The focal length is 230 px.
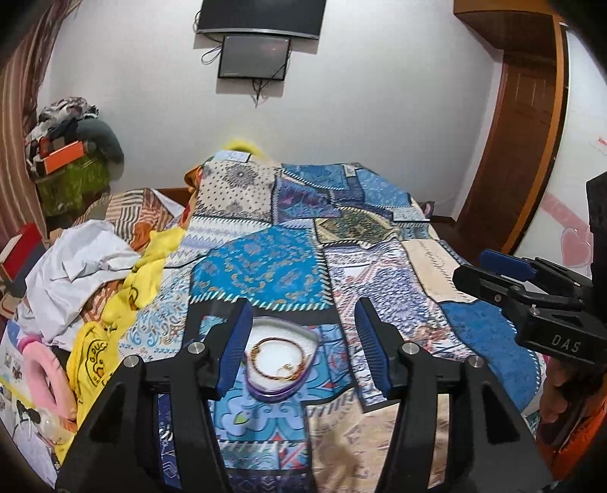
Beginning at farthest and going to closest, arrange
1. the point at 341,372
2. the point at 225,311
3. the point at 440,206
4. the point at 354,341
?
the point at 440,206 > the point at 225,311 > the point at 354,341 > the point at 341,372

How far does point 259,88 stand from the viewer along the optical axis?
46.35 inches

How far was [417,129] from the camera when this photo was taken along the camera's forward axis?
1.511m

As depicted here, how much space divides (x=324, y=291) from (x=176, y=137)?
4.743ft

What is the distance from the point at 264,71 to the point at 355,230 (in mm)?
1133

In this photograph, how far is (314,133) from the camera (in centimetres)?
143.0

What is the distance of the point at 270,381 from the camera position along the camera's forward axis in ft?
0.709

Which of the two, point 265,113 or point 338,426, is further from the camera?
point 265,113

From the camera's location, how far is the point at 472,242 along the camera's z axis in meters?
1.805

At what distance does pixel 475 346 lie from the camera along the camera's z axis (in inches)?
9.18

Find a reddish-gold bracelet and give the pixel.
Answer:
(277, 357)

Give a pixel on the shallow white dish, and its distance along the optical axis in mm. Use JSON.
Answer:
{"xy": [266, 326], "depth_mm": 277}

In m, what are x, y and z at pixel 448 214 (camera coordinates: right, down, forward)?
(1.535, -0.316, 2.123)

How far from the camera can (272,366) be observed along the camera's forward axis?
0.232 meters

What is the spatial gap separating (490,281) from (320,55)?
156.2 centimetres

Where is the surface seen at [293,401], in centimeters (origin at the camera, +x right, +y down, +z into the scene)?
(-1.2, 17.2, 21.5)

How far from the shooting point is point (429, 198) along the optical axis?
6.370ft

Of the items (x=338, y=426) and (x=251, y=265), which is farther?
(x=251, y=265)

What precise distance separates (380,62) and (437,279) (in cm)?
153.2
